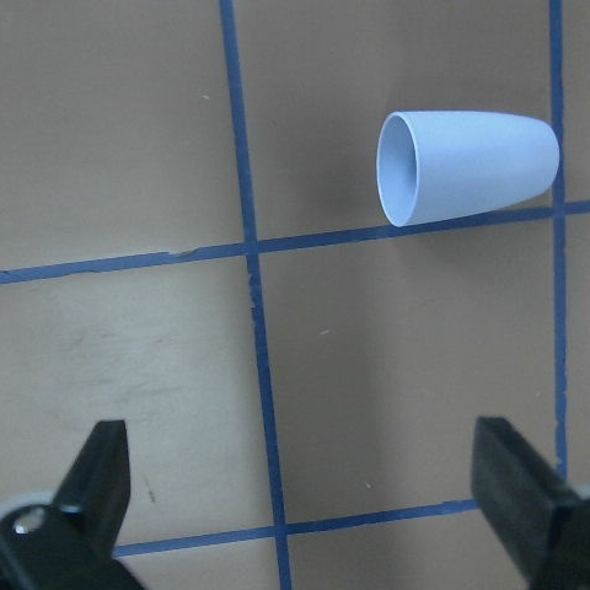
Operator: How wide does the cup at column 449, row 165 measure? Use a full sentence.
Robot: A gripper closing on the cup at column 449, row 165 needs an opening of about 7.0 cm.
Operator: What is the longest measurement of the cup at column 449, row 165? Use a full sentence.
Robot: Tip to tip, the cup at column 449, row 165 measures about 12.2 cm.
